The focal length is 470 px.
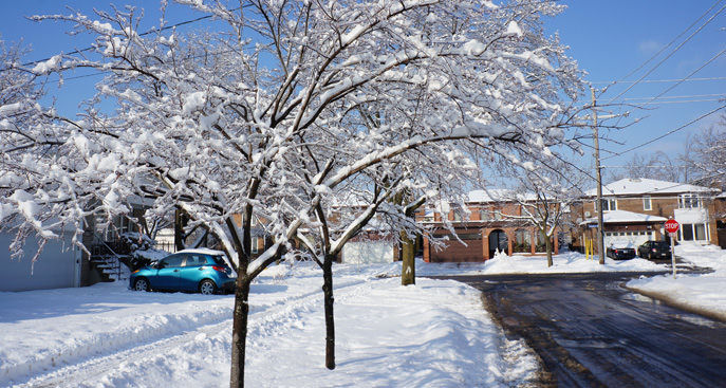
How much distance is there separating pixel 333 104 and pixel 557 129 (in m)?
3.39

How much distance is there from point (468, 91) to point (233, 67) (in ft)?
13.4

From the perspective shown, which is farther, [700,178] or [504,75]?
[700,178]

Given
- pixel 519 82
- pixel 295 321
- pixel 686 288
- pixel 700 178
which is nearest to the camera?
pixel 519 82

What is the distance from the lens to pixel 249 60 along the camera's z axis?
269 inches

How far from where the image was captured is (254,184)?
4770 mm

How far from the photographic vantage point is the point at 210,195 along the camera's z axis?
439cm

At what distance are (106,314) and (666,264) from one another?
35998mm

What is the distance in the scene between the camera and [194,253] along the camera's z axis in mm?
16703

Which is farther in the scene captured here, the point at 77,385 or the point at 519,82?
the point at 77,385

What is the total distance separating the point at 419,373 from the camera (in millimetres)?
6738

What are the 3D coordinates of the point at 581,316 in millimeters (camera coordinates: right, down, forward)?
(5715, 3203, 12336)

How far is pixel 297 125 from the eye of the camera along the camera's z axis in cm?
535

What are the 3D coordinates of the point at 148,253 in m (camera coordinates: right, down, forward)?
(-10.21, 2.82, 22.47)

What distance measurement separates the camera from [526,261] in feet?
124

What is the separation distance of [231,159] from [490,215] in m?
41.1

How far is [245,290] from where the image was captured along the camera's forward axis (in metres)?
5.19

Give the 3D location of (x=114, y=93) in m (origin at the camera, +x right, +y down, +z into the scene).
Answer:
(-2.64, -1.07, 5.02)

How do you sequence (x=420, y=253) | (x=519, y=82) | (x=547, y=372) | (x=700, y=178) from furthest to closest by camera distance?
(x=420, y=253) > (x=700, y=178) > (x=547, y=372) > (x=519, y=82)

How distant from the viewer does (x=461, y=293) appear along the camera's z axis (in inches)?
709

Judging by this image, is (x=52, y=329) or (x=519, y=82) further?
(x=52, y=329)

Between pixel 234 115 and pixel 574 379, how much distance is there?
6.20 metres

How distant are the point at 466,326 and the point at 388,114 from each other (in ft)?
18.1
